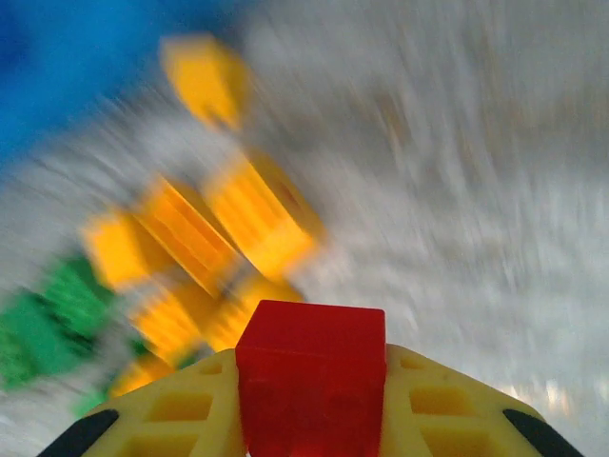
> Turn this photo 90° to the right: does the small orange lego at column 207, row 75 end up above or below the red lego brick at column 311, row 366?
Above.
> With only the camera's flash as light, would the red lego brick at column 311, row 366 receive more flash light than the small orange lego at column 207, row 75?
Yes.
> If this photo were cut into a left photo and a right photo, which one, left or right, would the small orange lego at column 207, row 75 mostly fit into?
Left.
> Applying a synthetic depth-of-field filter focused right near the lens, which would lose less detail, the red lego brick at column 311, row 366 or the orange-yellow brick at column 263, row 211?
The red lego brick.
